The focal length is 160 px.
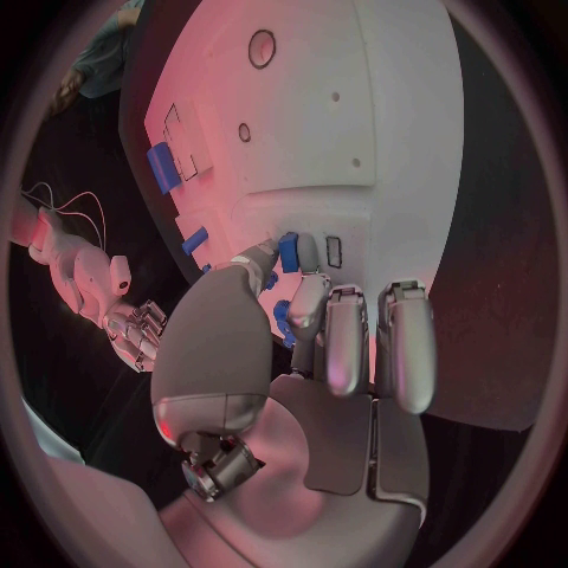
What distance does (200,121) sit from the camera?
116mm

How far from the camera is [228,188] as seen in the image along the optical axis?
0.492 feet

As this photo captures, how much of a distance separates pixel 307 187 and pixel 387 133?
6.1 cm

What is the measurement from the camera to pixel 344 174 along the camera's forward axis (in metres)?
0.08

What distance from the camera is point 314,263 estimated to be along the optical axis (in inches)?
4.99

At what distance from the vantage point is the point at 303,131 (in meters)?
0.08

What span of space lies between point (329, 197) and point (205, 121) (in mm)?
135

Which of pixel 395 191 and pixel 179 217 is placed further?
pixel 179 217

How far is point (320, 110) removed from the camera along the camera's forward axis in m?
0.07

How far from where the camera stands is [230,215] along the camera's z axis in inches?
6.77

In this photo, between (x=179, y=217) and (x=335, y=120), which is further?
(x=179, y=217)

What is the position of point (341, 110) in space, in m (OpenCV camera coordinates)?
(0.030, -0.076, 0.065)

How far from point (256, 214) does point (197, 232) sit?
0.10 m

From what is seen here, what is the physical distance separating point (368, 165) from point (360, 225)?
1.30 inches

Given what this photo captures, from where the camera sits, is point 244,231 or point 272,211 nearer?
point 272,211

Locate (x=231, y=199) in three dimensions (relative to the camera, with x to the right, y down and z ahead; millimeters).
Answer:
(-59, -73, 157)

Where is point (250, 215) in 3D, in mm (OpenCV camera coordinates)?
(-36, -55, 152)

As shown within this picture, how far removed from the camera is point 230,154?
0.12 metres

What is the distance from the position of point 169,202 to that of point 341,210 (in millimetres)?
315

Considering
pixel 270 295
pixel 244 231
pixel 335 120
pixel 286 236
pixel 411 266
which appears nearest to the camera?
pixel 335 120

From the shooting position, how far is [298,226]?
0.13 meters

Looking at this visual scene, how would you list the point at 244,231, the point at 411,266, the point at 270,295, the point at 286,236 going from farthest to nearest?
1. the point at 270,295
2. the point at 244,231
3. the point at 286,236
4. the point at 411,266
